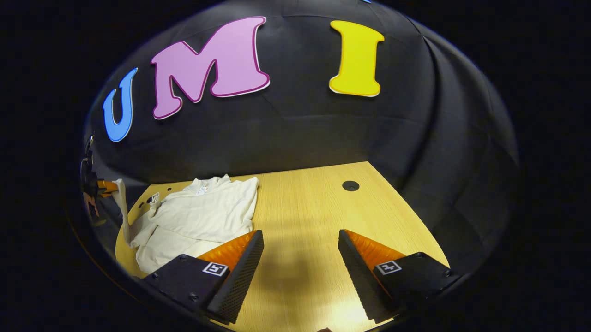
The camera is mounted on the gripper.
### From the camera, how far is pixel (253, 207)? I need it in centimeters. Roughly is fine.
about 40cm

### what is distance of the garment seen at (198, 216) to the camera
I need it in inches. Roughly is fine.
about 14in

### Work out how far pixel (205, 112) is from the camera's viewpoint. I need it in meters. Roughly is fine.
about 0.32m

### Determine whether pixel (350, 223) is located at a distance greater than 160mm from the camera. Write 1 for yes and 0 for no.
1

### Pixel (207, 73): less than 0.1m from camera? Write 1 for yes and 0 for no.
0

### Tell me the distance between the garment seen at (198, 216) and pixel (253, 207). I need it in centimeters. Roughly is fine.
about 18cm

